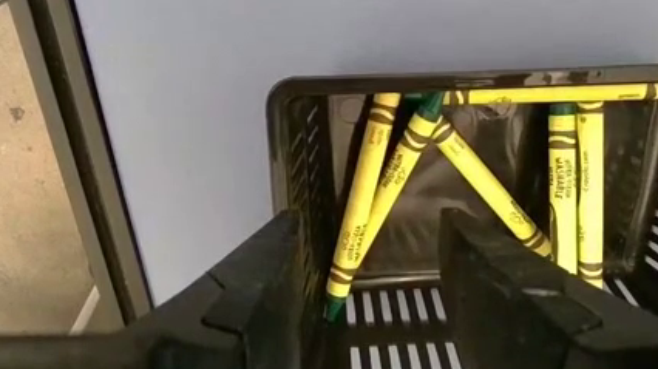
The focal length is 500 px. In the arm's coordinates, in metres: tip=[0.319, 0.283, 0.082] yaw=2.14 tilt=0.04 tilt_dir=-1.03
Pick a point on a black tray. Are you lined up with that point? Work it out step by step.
Black tray: at (298, 179)
Going straight down, the gripper lands at: (369, 134)
Gap right in the image ≈ -0.021 m
Gap up in the image ≈ -0.005 m
Image right, in the arm's axes = (cos(yaw), sin(yaw)) = (cos(2.14), sin(2.14)) = (-0.539, 0.842)
Image up, in the arm's axes = (-sin(yaw), cos(yaw)) = (-0.842, -0.539)
Move = gap right · image right + gap up · image up = -0.021 · (-0.539, 0.842) + (-0.005) · (-0.842, -0.539) = (0.016, -0.015) m
Goal = tip + move = (0.319, 0.283) + (0.016, -0.015) = (0.335, 0.268) m
Length of the move = √(0.016² + (-0.015)²) = 0.022 m
Lined up (within 0.02 m)? 0.022 ≥ 0.02, so no
